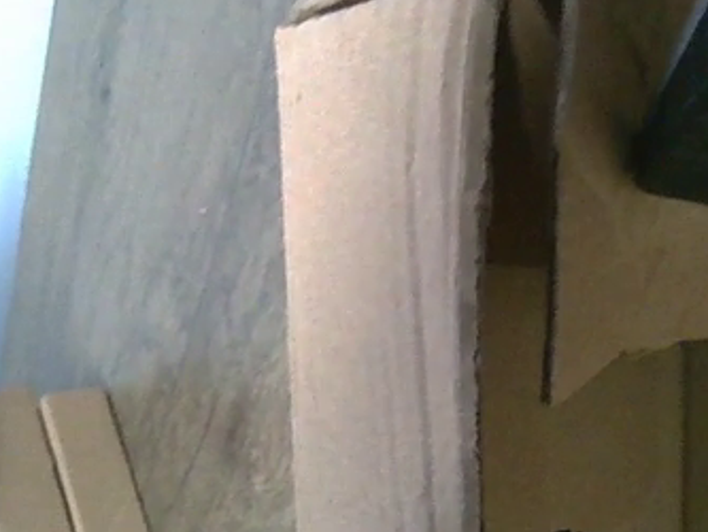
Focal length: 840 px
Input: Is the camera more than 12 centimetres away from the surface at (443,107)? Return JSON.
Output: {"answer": false}
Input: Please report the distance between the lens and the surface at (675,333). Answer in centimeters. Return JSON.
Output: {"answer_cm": 10.8}
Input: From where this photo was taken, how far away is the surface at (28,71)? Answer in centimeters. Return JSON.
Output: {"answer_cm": 54.6}
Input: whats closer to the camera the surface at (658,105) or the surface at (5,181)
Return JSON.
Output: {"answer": "surface at (658,105)"}
